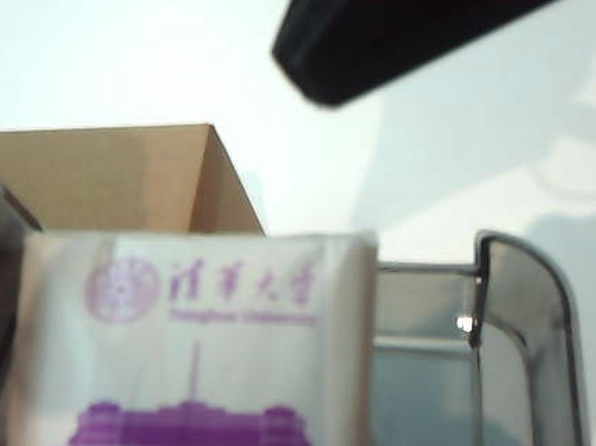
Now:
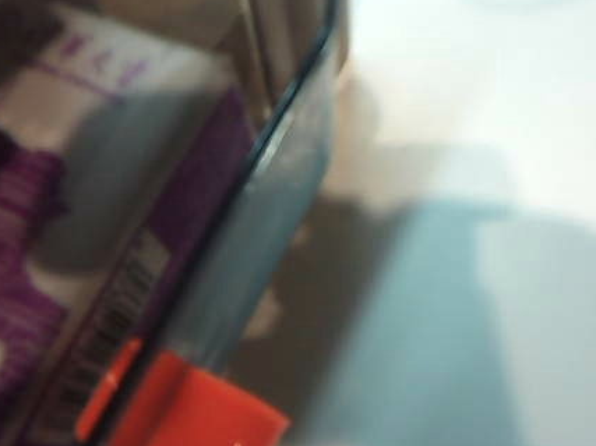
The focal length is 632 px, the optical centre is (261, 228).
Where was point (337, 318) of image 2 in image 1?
out of view
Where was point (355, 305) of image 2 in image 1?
hidden
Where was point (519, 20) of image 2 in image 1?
[381, 178]
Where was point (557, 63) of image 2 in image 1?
[419, 199]
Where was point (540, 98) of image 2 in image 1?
[417, 228]
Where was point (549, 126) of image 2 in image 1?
[431, 246]
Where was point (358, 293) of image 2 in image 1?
hidden
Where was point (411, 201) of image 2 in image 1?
hidden
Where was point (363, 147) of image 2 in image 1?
hidden
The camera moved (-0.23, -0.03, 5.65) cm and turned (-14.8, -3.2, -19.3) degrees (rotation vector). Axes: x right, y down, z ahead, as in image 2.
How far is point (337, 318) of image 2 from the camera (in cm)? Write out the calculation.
Match in image 1: out of view, so can't triangulate
Depth by eye ≈ 20.5 cm
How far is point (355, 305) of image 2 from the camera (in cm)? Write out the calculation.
Match in image 1: hidden, so can't triangulate
Depth by eye ≈ 20.5 cm
